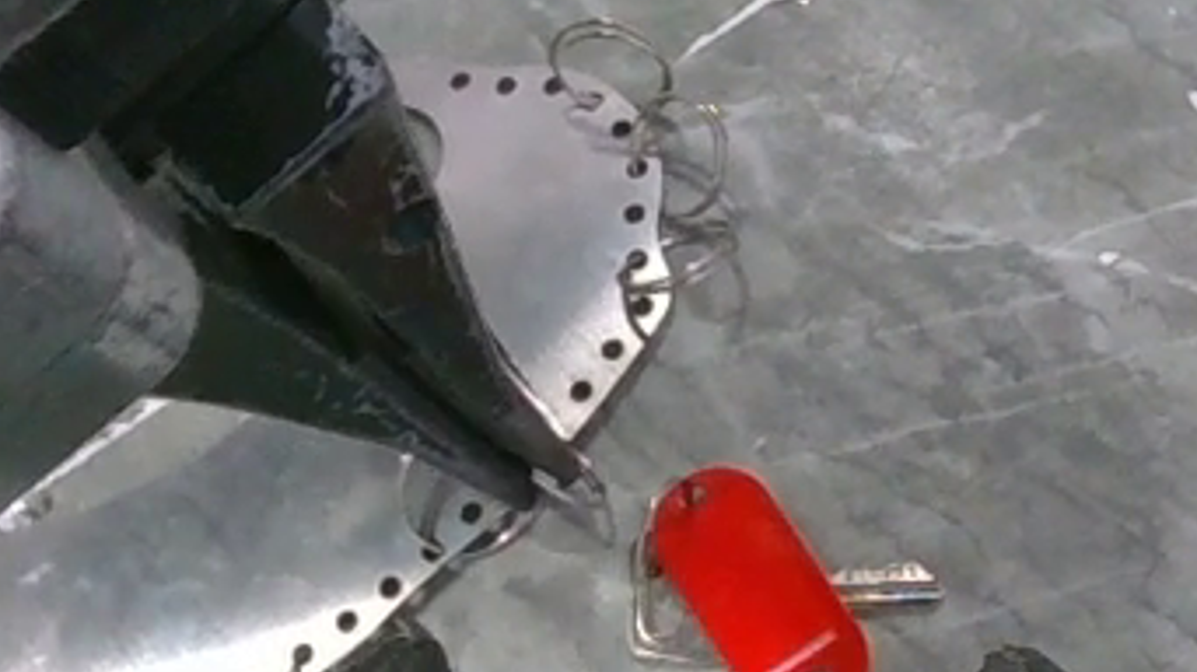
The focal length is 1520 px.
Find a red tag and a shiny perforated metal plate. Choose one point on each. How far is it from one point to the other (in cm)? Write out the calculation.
Red tag: pixel (736, 565), depth ≈ 25.5 cm
Shiny perforated metal plate: pixel (211, 558), depth ≈ 27.7 cm
Difference across the image ≈ 9.6 cm
Depth difference = 27.7 − 25.5 = 2.2 cm
Distance = √(difference across the image² + depth difference²) = √(9.6² + 2.2²) = 9.8 cm
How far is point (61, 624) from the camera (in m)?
0.277
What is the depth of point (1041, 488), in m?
0.257
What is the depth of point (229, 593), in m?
0.274
